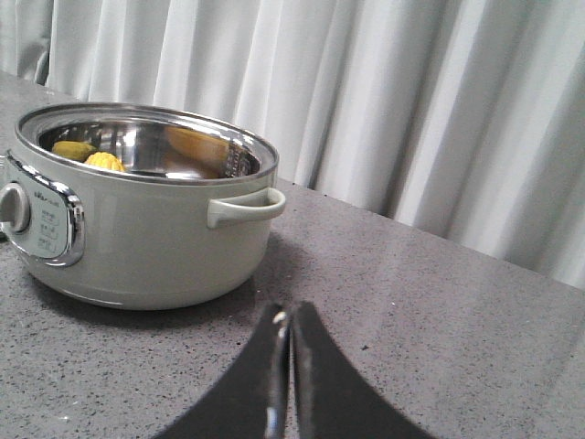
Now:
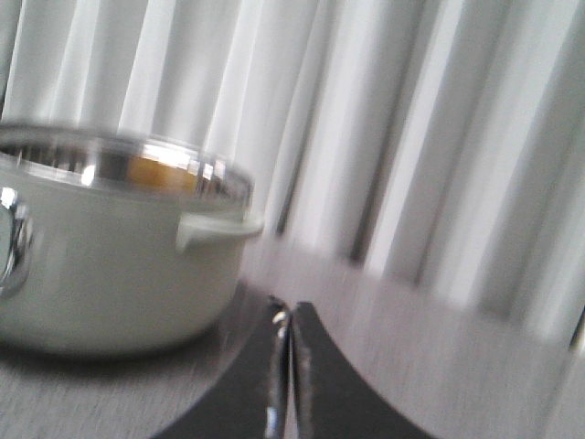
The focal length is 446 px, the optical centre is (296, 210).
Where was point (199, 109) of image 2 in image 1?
[231, 62]
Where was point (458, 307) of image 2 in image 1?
[486, 255]
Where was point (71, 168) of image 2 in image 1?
[114, 138]
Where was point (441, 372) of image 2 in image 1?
[458, 321]
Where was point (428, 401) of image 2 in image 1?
[441, 348]
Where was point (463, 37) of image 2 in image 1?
out of view
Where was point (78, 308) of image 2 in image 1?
[127, 276]
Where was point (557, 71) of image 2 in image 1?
out of view
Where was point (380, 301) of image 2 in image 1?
[408, 251]
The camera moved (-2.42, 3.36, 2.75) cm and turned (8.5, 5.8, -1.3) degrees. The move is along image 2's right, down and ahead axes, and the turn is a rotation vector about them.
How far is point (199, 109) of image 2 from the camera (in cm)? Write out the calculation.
Same point in image 1: (231, 62)
Lens distortion: small
Corrected for the turn = (231, 62) rotated by (-8.5, -5.8, 1.3) degrees = (190, 129)
Disparity in y = 129 - 109 = 20 px
Pixels from centre = 129 - 210 = -81 px
Depth = (focal length · move down - pixels from centre · move ahead) / disparity = (446 · 3.36 - (-81) · 2.75) / 20 = (1498.56 - (-222.75)) / 20 = 1721.31 / 20 = 86.1 cm
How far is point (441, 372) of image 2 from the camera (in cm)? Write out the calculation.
Same point in image 1: (458, 321)
Lens distortion: small
Corrected for the turn = (458, 321) rotated by (-8.5, -5.8, 1.3) degrees = (412, 393)
Disparity in x = 412 - 441 = -29 px
Pixels from centre = 412 - 296 = 116 px
Depth = (focal length · move right - pixels from centre · move ahead) / disparity = (446 · (-2.42) - 116 · 2.75) / (-29) = (-1079.32 - 319) / (-29) = -1398.32 / (-29) = 48.2 cm
